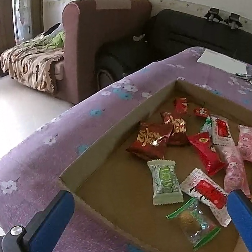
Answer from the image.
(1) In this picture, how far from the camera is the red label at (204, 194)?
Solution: 0.198 meters
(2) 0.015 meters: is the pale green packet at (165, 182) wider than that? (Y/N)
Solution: Y
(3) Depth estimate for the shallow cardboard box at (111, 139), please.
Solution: 0.234 meters
